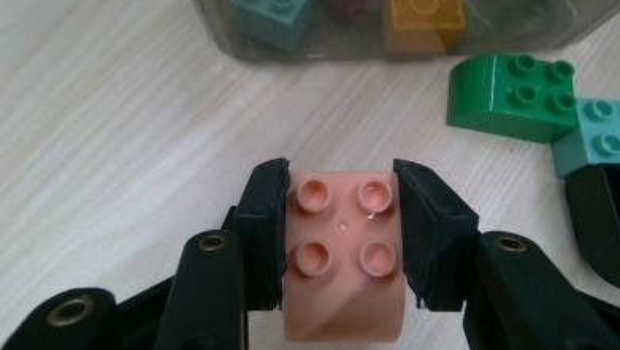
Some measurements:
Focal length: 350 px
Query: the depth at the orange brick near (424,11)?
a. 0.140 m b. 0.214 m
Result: a. 0.140 m
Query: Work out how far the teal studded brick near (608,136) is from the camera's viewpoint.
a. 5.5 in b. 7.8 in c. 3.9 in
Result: a. 5.5 in
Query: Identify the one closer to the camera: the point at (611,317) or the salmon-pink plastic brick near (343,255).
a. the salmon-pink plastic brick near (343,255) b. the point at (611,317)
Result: b. the point at (611,317)
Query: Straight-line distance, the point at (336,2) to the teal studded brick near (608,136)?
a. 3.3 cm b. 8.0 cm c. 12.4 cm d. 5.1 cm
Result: c. 12.4 cm
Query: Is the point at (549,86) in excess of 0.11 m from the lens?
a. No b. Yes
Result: b. Yes
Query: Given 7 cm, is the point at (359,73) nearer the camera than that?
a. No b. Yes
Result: a. No
